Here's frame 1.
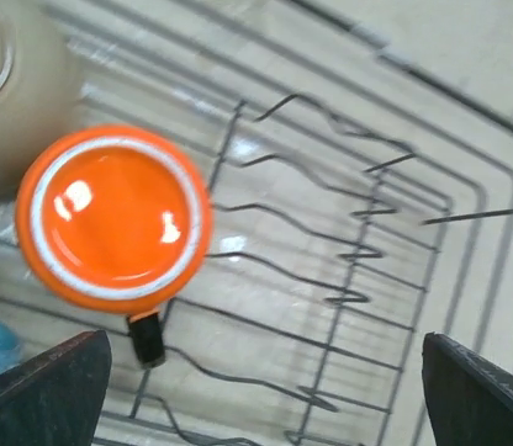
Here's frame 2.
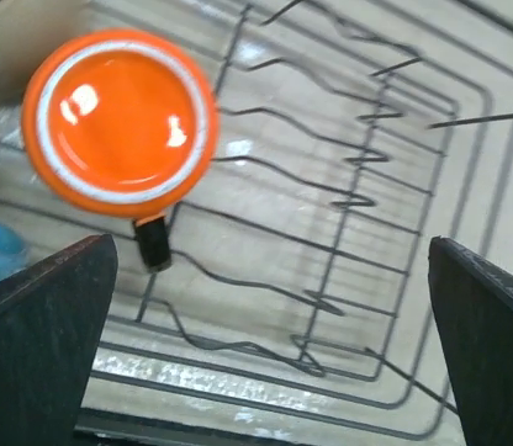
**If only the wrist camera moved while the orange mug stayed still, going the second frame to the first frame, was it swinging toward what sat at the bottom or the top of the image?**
the top

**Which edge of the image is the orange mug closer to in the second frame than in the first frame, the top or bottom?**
top

